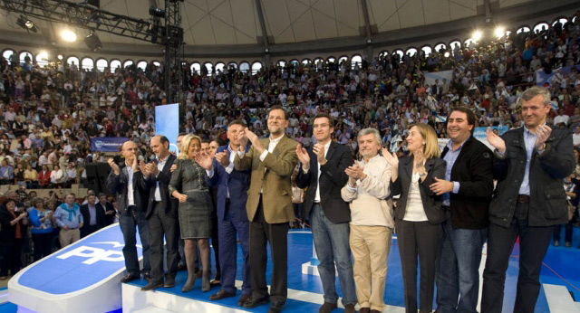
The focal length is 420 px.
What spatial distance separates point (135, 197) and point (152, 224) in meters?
0.43

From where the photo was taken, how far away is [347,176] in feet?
13.1

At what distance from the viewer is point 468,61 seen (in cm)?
1852

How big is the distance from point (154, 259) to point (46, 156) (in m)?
10.9

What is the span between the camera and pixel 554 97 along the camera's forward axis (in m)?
13.1

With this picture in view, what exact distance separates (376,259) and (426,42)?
2106 centimetres

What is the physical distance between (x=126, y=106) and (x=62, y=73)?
12.6 feet

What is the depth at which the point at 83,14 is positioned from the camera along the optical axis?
48.8 feet

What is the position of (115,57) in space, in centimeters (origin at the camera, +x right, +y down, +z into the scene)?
(-1021, -581, 2470)

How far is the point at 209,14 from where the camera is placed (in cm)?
2481

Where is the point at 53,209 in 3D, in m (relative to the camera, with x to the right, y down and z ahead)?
(-5.07, 1.14, 9.04)

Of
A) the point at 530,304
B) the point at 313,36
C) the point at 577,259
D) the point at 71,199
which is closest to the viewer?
the point at 530,304

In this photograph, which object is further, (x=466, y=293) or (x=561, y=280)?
(x=561, y=280)

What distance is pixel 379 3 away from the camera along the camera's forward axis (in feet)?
73.7

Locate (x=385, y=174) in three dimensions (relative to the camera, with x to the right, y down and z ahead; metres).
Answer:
(0.89, 0.16, 3.93)

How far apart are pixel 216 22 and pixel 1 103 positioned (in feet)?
40.6

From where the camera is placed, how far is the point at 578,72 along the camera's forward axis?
13656 mm

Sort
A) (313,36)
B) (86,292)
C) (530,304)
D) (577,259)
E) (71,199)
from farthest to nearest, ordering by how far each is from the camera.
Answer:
(313,36), (71,199), (577,259), (86,292), (530,304)

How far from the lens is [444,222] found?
3.67 metres

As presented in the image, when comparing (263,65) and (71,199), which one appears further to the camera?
(263,65)

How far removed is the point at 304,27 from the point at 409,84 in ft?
27.1

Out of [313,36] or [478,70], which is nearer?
[478,70]

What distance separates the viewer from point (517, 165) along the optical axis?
10.9 ft
